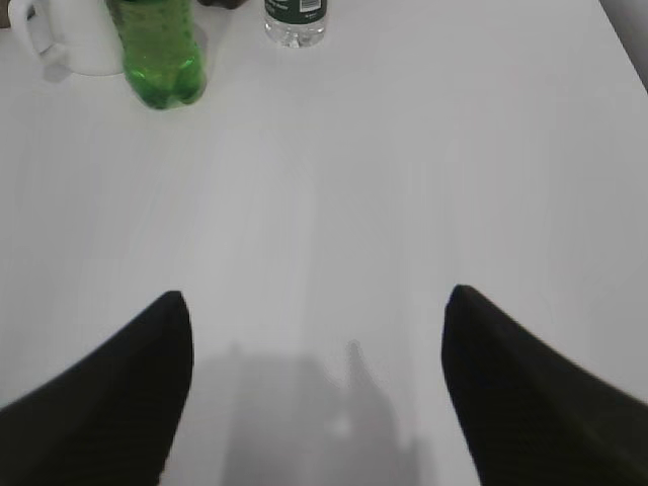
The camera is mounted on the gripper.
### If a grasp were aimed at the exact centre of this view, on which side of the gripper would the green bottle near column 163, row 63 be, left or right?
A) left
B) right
A) left

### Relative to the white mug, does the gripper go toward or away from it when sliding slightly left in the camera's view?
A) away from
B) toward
B) toward

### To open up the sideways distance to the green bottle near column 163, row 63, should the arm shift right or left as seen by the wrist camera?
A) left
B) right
B) right

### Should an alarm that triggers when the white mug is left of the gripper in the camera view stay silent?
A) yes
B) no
B) no

